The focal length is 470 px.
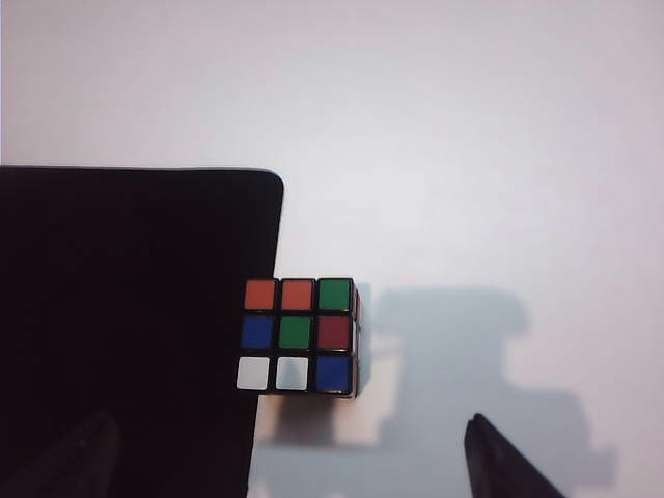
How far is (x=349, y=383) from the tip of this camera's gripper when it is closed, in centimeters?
12.9

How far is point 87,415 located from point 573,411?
28.0cm

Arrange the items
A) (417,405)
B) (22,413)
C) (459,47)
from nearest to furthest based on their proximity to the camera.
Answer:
(417,405) < (22,413) < (459,47)

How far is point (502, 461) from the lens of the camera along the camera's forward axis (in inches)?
3.24

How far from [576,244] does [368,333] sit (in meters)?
0.137

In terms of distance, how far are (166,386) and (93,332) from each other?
6.2cm

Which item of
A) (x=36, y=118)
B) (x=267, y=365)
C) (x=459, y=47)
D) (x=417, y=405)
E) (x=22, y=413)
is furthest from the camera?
(x=36, y=118)

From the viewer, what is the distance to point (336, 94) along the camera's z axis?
0.345 metres

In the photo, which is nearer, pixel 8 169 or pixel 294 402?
pixel 294 402

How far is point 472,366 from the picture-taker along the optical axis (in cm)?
27.2

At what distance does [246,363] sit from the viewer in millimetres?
230

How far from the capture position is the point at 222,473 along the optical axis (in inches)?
10.45

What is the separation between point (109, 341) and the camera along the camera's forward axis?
299 millimetres

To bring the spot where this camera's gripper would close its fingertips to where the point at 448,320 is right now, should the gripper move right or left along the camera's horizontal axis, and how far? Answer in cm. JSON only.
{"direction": "right", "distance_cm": 7.5}

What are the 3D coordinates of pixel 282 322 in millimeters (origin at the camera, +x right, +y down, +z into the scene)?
(-27, 37, 234)

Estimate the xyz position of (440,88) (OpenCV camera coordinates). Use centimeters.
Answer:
(7.3, -11.3, 33.6)

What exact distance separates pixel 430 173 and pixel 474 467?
24.7cm

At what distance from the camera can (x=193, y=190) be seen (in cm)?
32.9

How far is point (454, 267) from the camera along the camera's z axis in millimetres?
292

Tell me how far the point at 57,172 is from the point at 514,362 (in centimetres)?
33.7

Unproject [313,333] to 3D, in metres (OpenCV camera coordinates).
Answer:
(-0.012, 0.042, 0.231)

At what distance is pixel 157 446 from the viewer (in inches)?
10.82

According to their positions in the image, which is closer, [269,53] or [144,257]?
[144,257]

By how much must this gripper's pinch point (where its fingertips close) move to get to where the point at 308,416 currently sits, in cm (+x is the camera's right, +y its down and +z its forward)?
(-0.8, 6.1, 17.8)

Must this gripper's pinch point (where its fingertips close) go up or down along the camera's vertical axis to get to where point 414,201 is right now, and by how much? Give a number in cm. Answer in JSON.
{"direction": "up", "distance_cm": 6.7}

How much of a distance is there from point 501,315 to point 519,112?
5.57 inches

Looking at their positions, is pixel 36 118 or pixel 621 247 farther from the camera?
pixel 36 118
